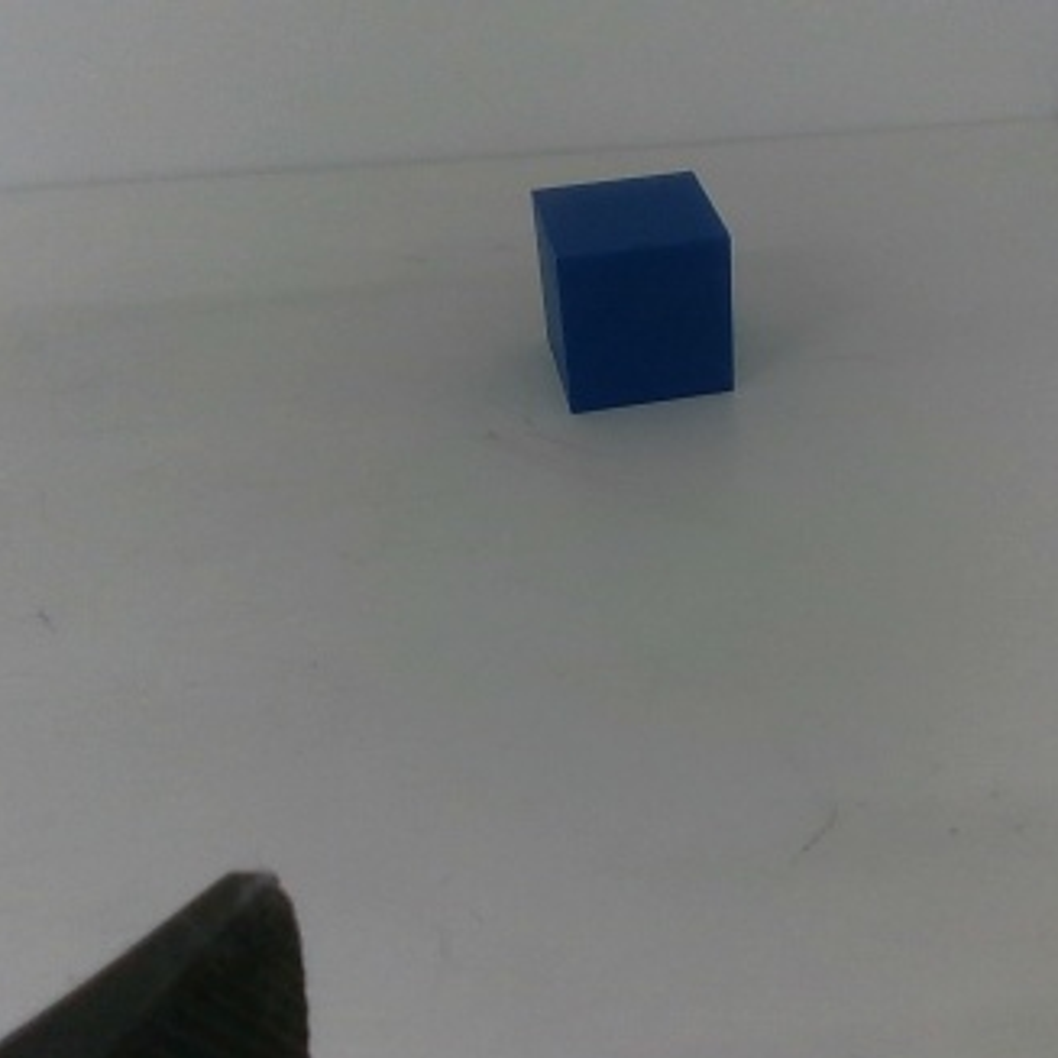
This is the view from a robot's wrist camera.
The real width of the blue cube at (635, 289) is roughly 54 mm.
